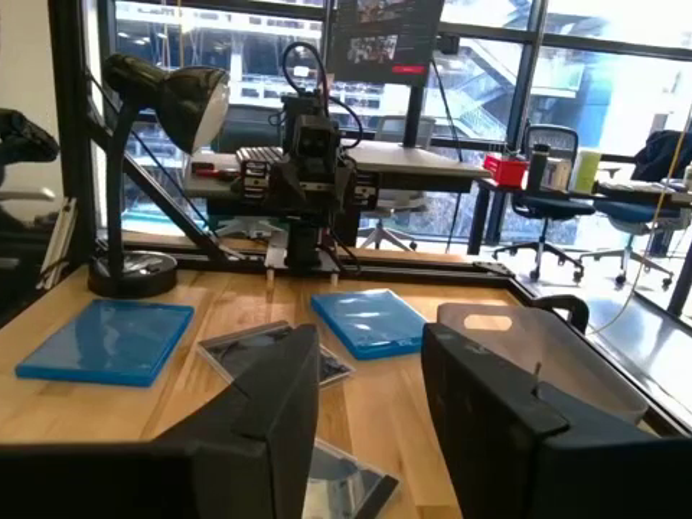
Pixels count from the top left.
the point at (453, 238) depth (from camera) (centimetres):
343.0
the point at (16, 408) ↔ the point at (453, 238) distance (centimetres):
321.9
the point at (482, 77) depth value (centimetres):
335.9
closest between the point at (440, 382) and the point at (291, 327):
point at (440, 382)
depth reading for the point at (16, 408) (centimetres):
40.8
